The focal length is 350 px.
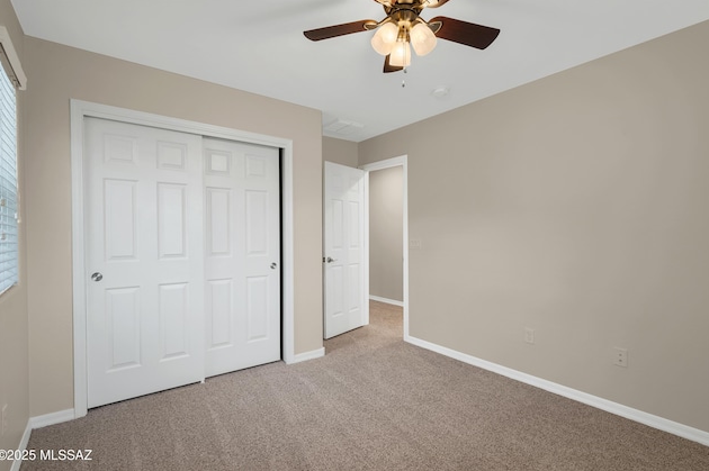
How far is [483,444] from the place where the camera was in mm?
2065

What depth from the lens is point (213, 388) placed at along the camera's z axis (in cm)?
280

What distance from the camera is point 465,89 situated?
3.04 metres

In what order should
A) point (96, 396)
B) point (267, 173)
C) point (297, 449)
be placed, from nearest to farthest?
point (297, 449), point (96, 396), point (267, 173)

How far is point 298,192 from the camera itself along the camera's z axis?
3.39 m

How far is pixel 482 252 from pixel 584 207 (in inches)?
36.6

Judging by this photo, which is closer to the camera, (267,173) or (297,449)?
(297,449)

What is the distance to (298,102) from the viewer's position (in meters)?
3.34

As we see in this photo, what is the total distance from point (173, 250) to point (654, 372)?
3552 mm

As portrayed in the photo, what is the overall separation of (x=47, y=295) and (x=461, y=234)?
10.9 feet

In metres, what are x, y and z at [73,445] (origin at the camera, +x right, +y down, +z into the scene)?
(-1.67, 1.25, 2.05)

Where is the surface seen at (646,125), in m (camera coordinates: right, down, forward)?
(1.96, -0.74, 2.31)

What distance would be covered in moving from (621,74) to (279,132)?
2.72 metres

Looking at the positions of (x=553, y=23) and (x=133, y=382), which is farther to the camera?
(x=133, y=382)

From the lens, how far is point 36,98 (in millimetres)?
2244

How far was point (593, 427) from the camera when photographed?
2.24m

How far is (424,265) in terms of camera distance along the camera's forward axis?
3.83 m

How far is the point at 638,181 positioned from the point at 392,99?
2045 mm

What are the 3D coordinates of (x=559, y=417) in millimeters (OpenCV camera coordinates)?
(1412, 1253, 2364)

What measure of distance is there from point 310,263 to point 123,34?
2.27 m

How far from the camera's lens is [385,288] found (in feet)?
20.3

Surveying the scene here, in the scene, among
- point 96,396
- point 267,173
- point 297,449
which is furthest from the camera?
point 267,173

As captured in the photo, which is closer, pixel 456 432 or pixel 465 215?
pixel 456 432
